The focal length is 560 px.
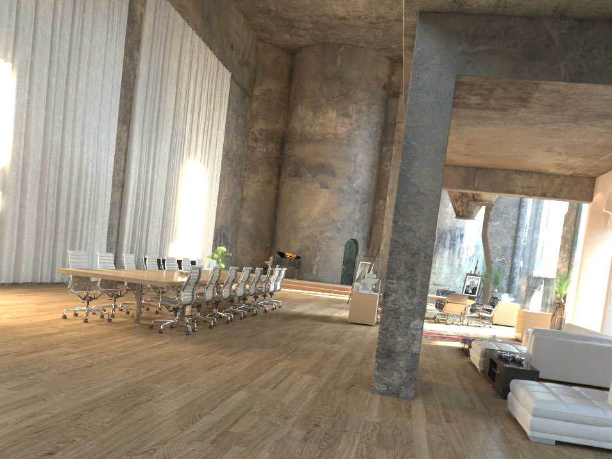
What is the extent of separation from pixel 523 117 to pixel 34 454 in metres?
8.19

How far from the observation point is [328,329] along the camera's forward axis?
10834 millimetres

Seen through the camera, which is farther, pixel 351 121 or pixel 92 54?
pixel 351 121

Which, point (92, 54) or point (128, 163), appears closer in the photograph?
point (92, 54)

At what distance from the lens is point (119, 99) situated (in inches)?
629

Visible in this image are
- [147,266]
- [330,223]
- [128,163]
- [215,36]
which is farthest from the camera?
[330,223]

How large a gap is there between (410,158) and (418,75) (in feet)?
2.67

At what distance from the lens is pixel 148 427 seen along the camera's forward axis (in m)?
3.80

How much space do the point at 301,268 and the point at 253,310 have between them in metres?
15.6

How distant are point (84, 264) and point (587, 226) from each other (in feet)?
34.6

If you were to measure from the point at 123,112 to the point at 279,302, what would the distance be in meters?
7.05

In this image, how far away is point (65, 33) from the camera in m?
13.5

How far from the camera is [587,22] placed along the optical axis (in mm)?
5603

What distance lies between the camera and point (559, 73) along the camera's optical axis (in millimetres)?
5608

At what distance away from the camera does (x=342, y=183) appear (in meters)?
27.5

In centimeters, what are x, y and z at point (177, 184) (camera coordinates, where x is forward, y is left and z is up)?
(2009, 448, 153)

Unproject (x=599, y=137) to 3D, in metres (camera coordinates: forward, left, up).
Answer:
(9.47, -4.82, 1.50)

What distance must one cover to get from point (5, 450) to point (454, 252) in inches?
974

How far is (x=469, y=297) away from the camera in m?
21.9

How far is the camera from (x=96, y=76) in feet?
48.4

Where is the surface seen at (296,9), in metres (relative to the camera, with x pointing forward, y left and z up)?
(24.83, 0.40, 9.02)

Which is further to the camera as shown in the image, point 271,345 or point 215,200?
point 215,200

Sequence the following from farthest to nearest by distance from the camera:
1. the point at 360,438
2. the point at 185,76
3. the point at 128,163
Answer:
1. the point at 185,76
2. the point at 128,163
3. the point at 360,438
